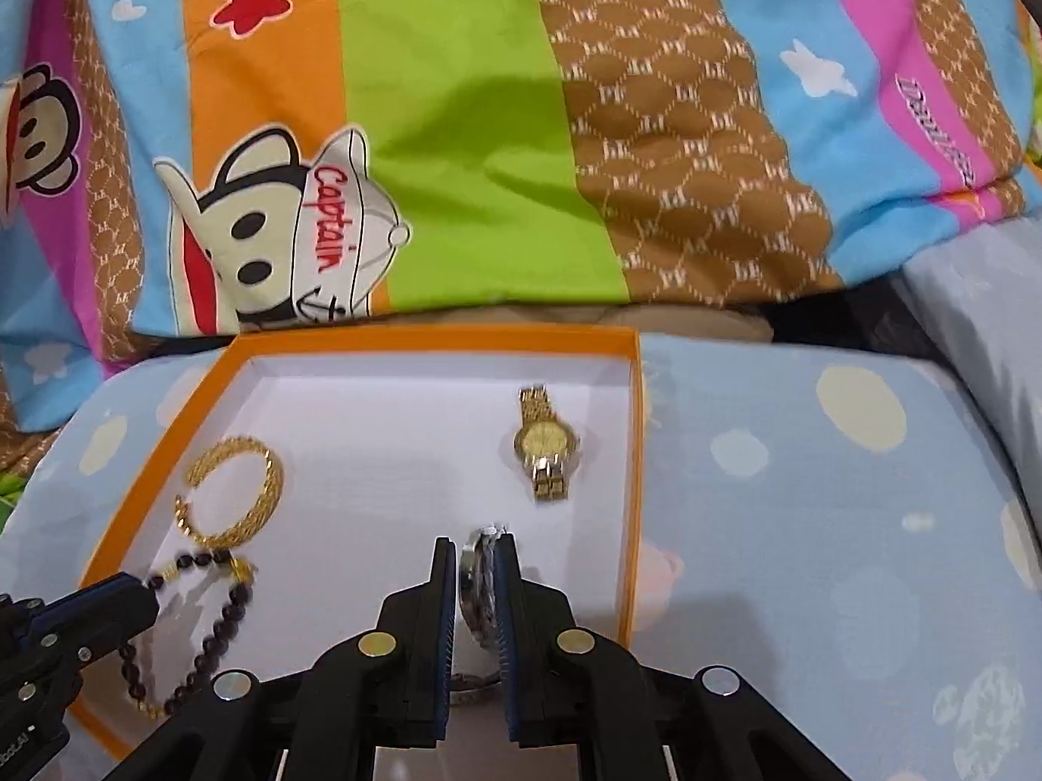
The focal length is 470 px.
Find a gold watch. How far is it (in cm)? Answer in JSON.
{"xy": [544, 443], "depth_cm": 17.2}
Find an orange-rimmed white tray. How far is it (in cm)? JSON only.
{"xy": [393, 425], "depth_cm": 20.8}
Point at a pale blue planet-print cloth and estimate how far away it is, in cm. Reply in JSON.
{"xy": [839, 542], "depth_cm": 12.8}
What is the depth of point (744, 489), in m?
0.152
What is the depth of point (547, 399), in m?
0.195
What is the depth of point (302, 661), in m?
0.145
